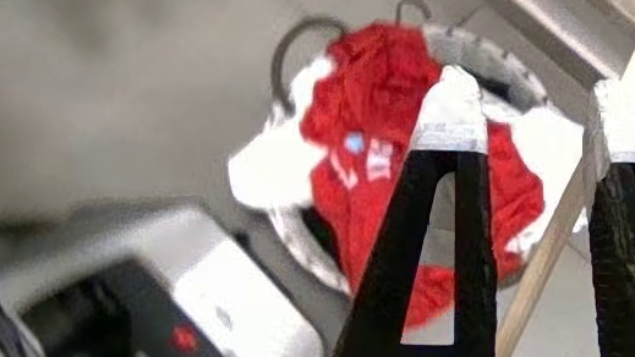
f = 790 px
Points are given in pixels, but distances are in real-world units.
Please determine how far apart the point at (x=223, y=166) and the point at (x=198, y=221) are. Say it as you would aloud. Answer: one foot
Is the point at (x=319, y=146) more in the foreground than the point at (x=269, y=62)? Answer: yes
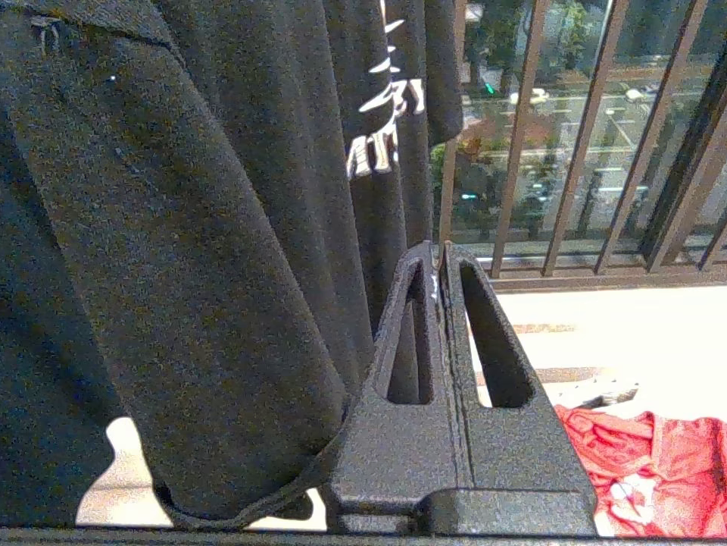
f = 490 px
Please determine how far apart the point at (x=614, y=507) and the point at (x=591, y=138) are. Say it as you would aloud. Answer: two feet
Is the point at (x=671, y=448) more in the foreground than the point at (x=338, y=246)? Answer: no
